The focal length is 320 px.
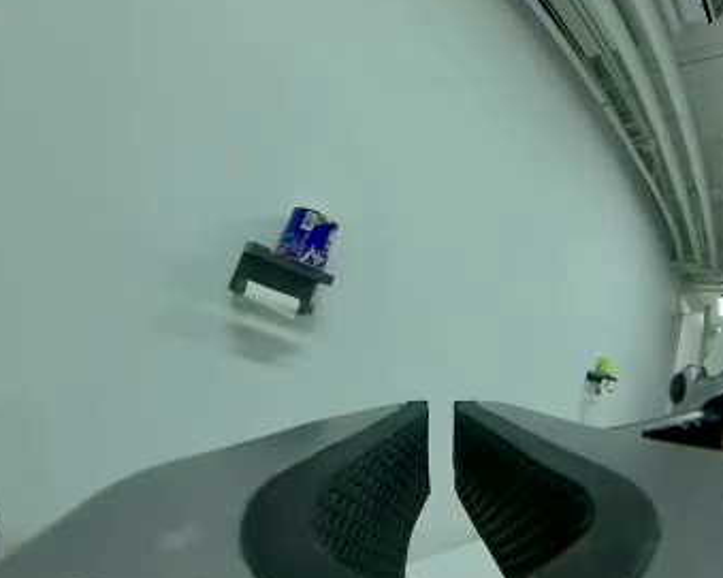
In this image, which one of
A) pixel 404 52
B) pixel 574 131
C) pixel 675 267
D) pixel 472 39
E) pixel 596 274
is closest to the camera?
pixel 404 52

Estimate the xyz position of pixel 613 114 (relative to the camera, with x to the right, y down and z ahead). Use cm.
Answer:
(136.7, -96.2, 126.4)

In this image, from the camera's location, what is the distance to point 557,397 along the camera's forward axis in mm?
1295

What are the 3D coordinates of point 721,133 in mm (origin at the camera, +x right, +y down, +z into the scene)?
(2359, -990, 1141)

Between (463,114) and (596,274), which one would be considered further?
(596,274)

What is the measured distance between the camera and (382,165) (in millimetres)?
774

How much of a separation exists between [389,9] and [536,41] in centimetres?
86.3

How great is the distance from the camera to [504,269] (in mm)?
1026

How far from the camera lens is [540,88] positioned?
108.6cm

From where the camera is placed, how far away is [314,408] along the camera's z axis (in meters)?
0.75

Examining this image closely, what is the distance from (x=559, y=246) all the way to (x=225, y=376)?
1308mm

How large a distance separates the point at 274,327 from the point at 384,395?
1.123 ft

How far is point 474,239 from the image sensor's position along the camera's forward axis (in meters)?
0.95

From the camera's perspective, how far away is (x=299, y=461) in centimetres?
7.8

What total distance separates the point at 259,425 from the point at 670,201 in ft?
10.07

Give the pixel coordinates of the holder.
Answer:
(278, 274)

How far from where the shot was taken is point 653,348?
2.24m

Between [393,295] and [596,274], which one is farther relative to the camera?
[596,274]
